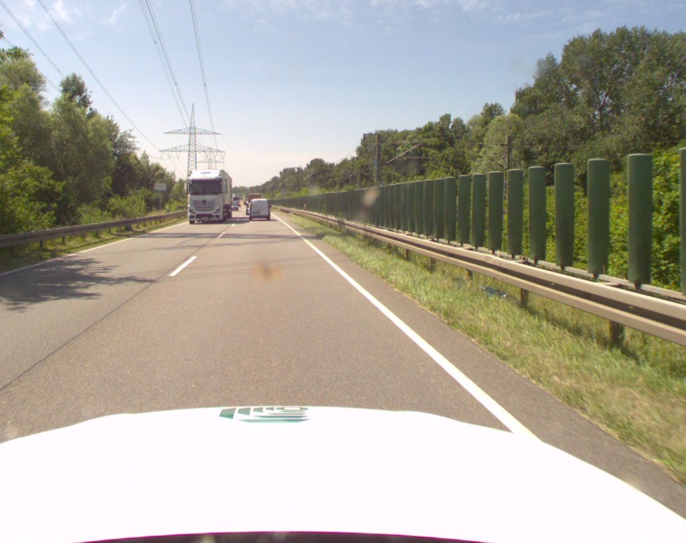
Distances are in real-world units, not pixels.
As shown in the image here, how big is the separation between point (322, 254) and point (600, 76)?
194 feet

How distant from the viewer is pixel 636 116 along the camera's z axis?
58.9m

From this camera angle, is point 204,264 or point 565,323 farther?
point 204,264

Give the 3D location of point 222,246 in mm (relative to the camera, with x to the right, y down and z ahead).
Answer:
(-4266, -845, 18580)

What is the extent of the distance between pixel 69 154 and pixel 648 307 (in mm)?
43407

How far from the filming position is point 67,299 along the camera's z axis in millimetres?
8198

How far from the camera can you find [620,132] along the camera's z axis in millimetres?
65150

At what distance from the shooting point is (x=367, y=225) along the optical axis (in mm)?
17359

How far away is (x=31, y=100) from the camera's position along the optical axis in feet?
122

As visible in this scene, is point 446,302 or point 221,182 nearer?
point 446,302

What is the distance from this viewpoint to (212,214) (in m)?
38.9

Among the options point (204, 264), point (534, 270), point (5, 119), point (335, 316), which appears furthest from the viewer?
point (5, 119)

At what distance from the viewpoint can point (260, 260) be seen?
14.2m

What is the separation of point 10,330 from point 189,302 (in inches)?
101

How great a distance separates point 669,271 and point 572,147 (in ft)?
202

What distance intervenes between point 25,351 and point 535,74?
72.4 m

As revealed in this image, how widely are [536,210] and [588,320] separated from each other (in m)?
1.73

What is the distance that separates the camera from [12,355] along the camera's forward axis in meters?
5.16

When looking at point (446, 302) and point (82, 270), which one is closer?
point (446, 302)

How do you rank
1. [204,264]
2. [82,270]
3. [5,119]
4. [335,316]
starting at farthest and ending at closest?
[5,119] > [204,264] > [82,270] > [335,316]

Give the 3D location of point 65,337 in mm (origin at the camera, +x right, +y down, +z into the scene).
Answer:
(-3181, 759, 5944)

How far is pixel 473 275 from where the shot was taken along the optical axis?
32.6 feet

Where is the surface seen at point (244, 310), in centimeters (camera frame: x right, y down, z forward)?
(-140, 52, 761)
